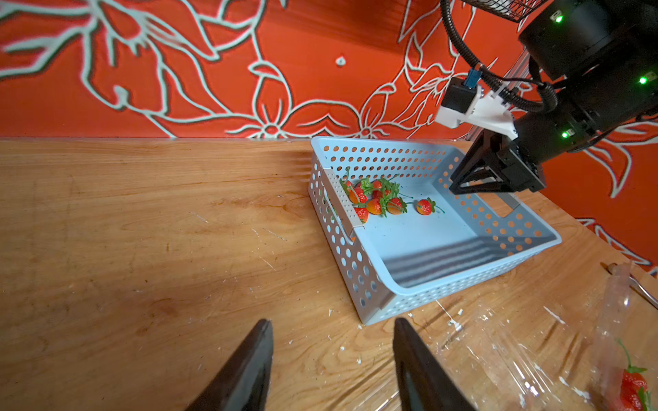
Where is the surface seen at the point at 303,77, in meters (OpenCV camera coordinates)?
(-0.050, -0.200, 0.405)

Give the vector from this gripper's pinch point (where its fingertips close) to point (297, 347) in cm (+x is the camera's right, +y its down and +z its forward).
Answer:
(-3.0, 7.2, 10.7)

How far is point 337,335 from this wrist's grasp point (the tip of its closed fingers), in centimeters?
14.2

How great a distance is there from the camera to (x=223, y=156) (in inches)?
13.80

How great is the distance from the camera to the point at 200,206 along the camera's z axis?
277 mm

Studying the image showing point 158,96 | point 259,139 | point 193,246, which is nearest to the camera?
point 193,246

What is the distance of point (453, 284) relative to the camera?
221 millimetres

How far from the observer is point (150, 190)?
0.273 m

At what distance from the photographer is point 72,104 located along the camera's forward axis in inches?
11.49

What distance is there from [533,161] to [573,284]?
0.261 m

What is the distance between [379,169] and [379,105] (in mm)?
208

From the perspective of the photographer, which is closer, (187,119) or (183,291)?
(183,291)

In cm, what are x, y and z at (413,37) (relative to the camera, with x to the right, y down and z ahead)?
(15.9, -29.6, 44.9)

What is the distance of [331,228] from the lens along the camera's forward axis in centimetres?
27.4

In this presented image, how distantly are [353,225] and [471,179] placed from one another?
0.649 ft

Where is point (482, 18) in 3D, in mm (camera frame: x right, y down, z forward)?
(322, -361, 490)

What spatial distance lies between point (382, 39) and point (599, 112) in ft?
1.084

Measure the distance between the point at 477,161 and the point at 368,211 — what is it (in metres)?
0.155

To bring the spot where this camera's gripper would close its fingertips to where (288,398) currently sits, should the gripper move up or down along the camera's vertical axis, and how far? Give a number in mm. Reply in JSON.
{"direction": "down", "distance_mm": 93}

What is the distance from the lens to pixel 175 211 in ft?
0.861

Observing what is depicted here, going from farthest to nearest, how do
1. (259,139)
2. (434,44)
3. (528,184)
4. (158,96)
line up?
(434,44) → (259,139) → (158,96) → (528,184)

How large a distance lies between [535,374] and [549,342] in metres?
0.060

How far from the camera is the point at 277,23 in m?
0.338

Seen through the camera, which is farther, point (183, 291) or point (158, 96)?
point (158, 96)

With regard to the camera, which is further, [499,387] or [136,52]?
[136,52]

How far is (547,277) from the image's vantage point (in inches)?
14.46

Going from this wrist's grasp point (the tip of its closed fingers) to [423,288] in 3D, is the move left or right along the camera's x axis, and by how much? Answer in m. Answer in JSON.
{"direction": "right", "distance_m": 0.074}
